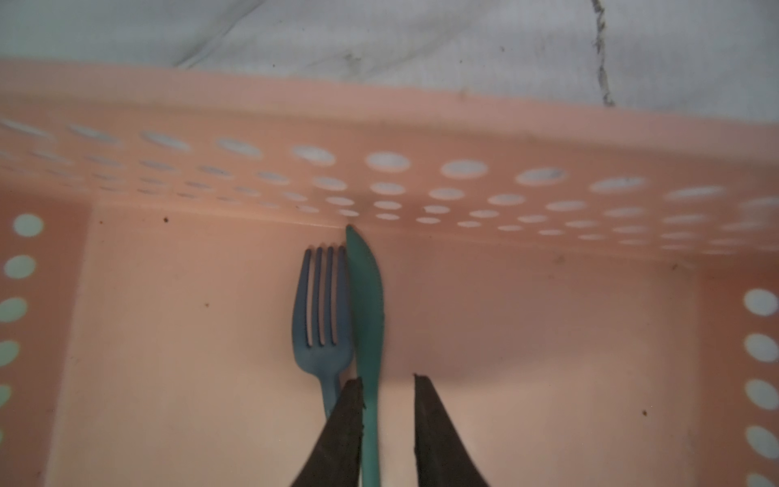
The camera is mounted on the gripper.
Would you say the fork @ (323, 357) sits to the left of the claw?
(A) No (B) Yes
(B) Yes
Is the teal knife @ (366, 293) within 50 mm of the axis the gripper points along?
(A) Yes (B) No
(A) Yes
